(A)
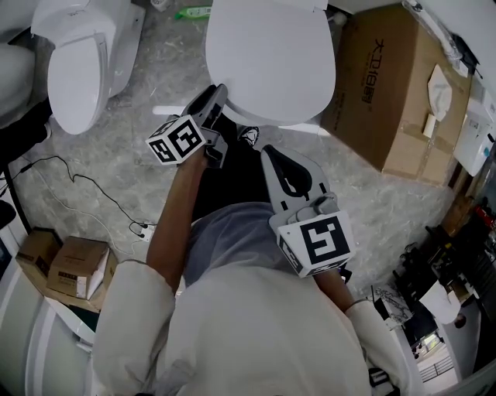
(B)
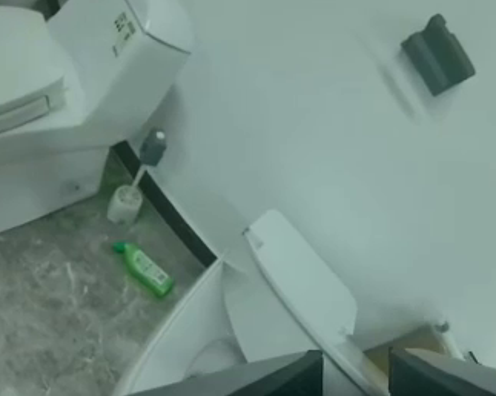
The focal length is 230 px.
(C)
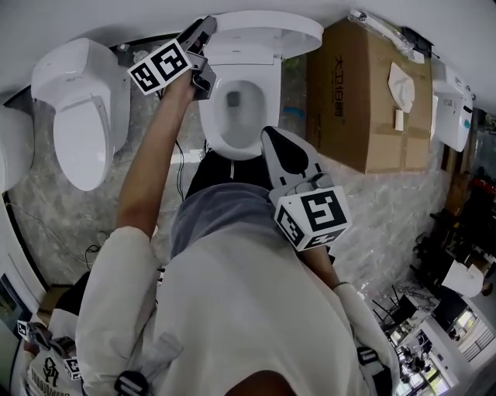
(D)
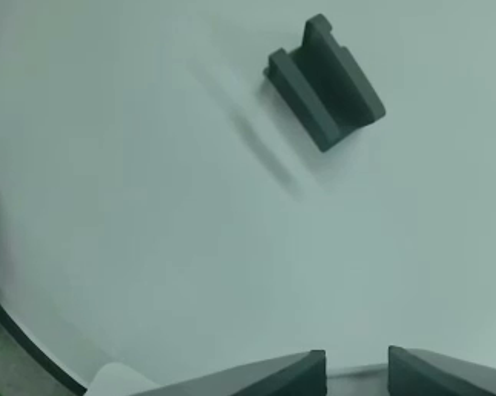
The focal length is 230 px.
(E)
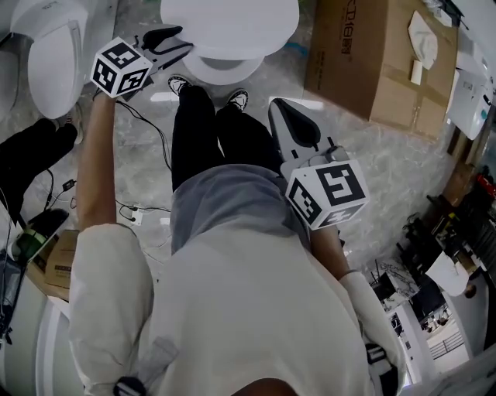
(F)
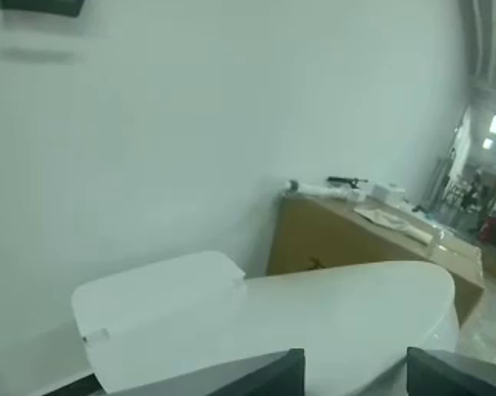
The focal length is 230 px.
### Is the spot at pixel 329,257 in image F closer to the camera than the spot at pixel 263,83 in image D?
nope

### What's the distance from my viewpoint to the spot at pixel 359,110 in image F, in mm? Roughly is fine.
1048

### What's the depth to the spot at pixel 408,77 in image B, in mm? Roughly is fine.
481

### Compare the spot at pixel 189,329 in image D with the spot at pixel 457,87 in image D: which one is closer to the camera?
spot at pixel 457,87 in image D

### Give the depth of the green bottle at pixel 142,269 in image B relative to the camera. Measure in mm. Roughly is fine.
791

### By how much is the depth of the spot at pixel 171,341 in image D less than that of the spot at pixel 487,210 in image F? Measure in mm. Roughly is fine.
1906

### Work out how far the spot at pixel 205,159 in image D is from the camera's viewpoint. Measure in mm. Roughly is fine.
414

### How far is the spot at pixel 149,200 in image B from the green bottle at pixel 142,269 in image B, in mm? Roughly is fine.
317

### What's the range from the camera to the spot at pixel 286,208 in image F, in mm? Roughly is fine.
938

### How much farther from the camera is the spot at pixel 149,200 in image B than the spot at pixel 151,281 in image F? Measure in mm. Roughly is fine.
476

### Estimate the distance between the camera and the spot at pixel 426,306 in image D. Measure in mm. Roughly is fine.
398

